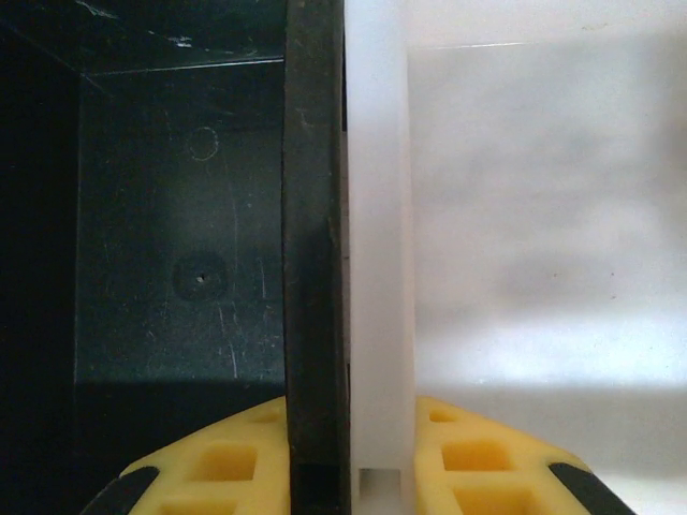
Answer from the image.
the spot at column 169, row 308 depth (from camera): 0.149 metres
the spot at column 87, row 351 depth from viewpoint: 0.151 metres
spatial distance the spot at column 296, row 175 to the spot at column 425, row 15: 0.118 metres
line length the spot at column 87, row 351 to the spot at column 169, row 308: 0.035 metres
the spot at column 603, row 476 or the spot at column 296, row 175 farther away: the spot at column 603, row 476
the spot at column 425, row 15 camera distance: 0.149 metres
d(the spot at column 145, row 328, the spot at column 603, row 476): 0.163 metres
